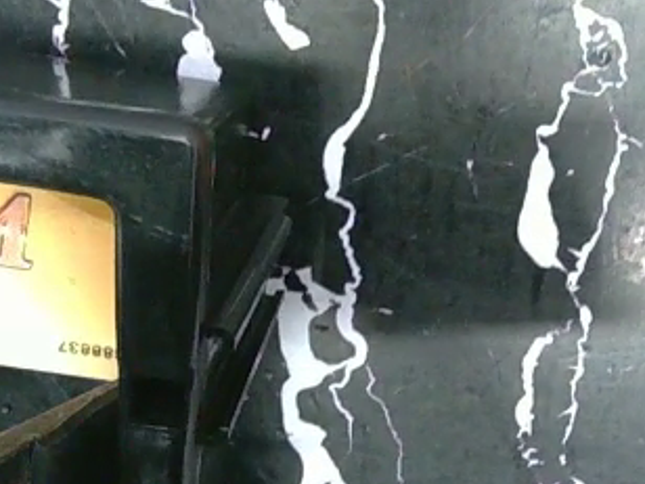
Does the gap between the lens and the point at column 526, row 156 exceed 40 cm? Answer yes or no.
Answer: no
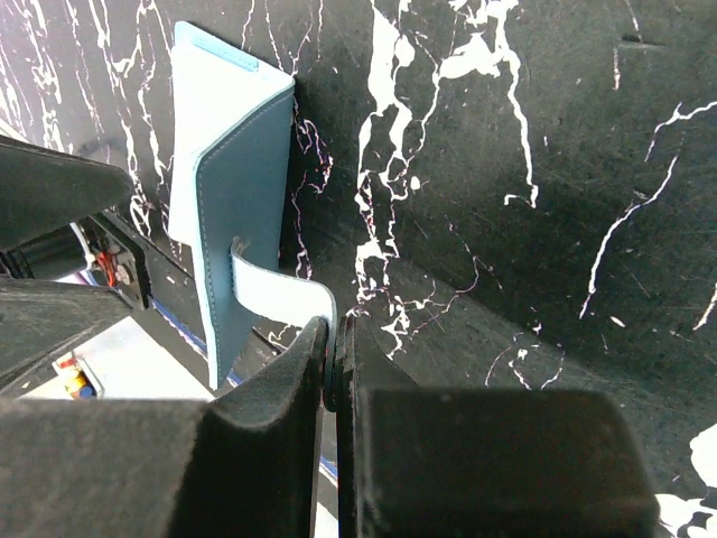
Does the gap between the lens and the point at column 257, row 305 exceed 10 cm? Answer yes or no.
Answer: yes
